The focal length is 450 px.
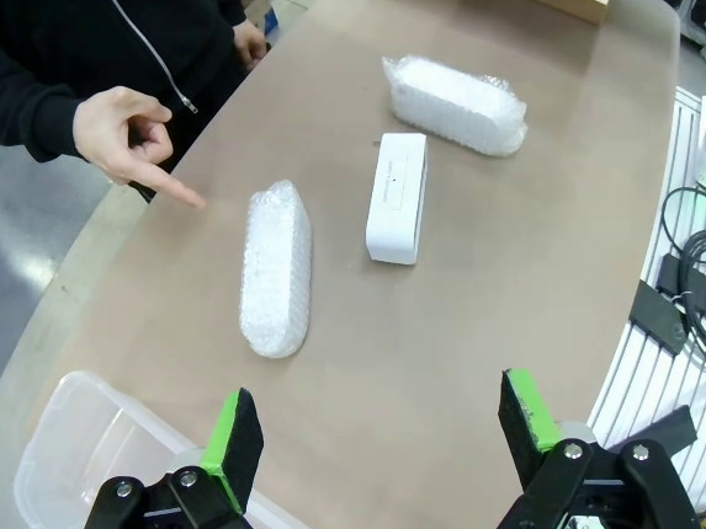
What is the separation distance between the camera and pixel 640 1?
59.2cm

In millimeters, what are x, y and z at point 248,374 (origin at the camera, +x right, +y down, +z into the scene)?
(-114, 120, 468)

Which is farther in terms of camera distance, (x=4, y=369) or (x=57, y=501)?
(x=4, y=369)

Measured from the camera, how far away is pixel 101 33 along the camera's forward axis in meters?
0.49

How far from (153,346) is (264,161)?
27.0cm

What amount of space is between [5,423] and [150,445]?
1676mm

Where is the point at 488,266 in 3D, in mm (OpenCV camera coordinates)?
(148, 2, 474)

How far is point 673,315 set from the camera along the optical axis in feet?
1.78

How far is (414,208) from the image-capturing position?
1.412 feet

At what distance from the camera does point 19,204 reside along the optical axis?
6.001 ft

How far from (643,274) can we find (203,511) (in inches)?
27.27

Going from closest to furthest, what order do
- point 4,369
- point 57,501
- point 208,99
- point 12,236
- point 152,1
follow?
point 57,501, point 152,1, point 208,99, point 4,369, point 12,236

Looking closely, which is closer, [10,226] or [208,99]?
[208,99]

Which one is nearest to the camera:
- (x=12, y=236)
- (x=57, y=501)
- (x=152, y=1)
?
(x=57, y=501)

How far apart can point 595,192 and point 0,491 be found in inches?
90.64

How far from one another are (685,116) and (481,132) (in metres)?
0.56

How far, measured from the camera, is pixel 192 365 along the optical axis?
478 mm

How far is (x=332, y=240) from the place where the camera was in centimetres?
50.8

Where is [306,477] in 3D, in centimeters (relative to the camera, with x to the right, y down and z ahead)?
(-4.8, 22.1, 42.3)

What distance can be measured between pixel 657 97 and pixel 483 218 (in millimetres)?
362

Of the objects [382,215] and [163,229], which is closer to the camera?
[382,215]

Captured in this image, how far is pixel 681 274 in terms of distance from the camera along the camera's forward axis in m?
0.55

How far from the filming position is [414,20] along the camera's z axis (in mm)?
617
